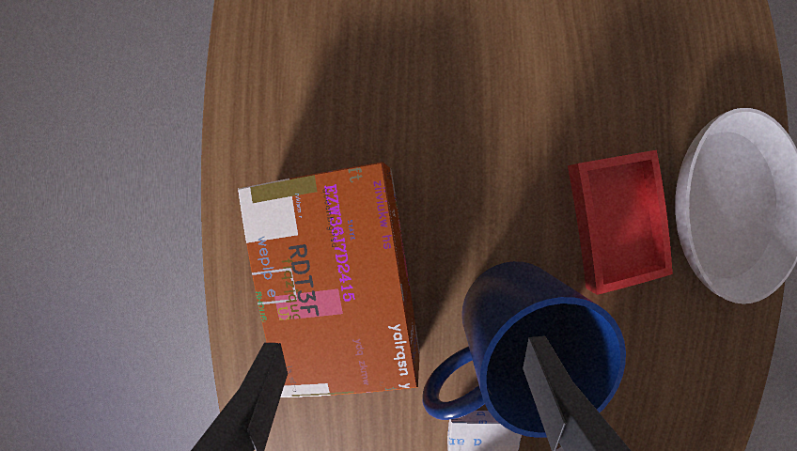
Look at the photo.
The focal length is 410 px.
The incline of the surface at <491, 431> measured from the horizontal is 0 deg.
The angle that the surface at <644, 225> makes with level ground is 0 deg.
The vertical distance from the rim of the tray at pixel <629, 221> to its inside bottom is 0.6 inches.
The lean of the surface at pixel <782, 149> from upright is 16 deg.
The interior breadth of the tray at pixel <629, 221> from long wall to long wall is 2.0 inches.
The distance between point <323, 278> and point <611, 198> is 7.8 inches.
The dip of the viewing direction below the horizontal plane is 84 deg.
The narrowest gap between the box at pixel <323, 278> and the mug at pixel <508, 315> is 0.2 inches.
